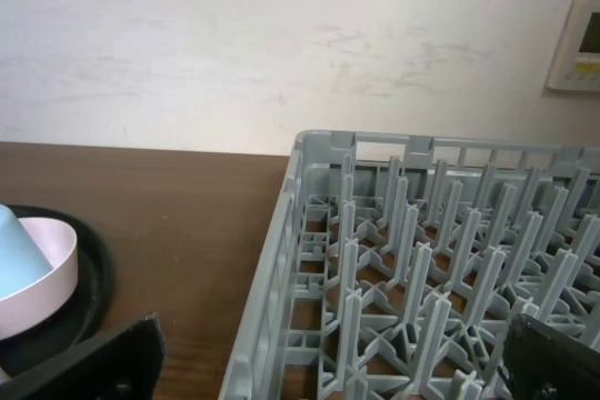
What is the distance that the fingertips are from the grey dishwasher rack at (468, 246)?
=> 27.1 centimeters
